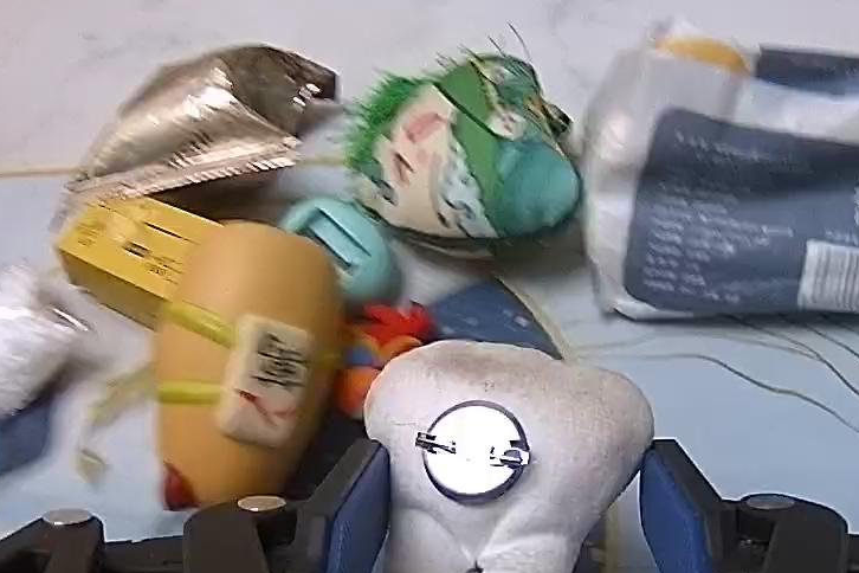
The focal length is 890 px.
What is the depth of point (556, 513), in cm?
12.9
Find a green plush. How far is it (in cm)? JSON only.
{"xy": [453, 152], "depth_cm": 25.8}
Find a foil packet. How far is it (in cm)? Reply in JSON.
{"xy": [224, 114], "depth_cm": 28.2}
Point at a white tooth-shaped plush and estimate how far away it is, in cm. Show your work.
Pixel: (585, 419)
Opposite edges: (368, 433), (588, 527)
Size in the image = sqrt((588 - 368)^2 + (527 - 433)^2) = 239 px
Real size: about 3.8 cm
Distance = focal length * real size / size in the image = 890 * 3.8 / 239 = 14.2 cm
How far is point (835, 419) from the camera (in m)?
0.226
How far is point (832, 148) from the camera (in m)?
0.228
